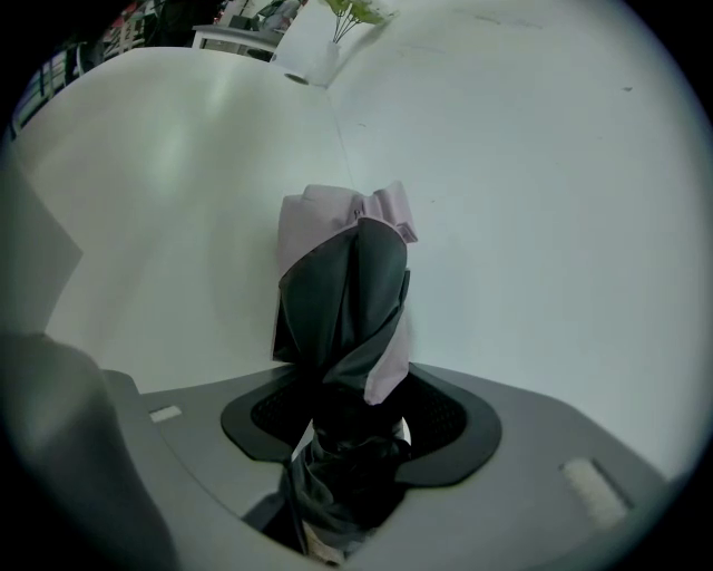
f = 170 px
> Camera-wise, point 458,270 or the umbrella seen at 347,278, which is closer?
the umbrella seen at 347,278
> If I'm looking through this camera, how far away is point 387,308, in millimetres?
84 millimetres
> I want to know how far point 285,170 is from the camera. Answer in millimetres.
147 millimetres
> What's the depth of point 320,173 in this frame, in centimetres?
17.1 centimetres
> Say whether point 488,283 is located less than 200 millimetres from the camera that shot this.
yes
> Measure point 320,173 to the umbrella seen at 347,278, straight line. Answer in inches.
6.1 inches
